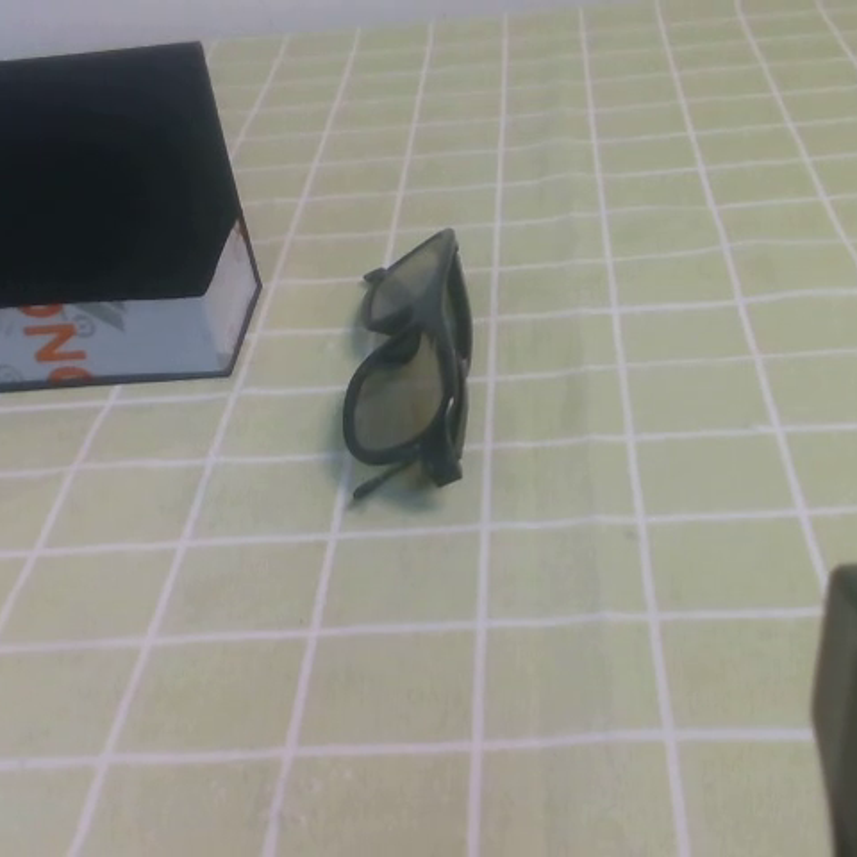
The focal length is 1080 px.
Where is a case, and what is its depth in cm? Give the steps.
Position in the image: (77, 197)
Opposite edges: (72, 55), (97, 384)
Size in pixels = √((97 − 72)² + (384 − 55)²) = 330 px
Actual size ≈ 12.1 cm
Depth = focal length × actual size ÷ size in pixels = 1080 × 12.1 ÷ 330 = 39.6 cm
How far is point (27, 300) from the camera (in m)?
0.41
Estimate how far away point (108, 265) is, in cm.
41.8
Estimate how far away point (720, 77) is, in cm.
59.3
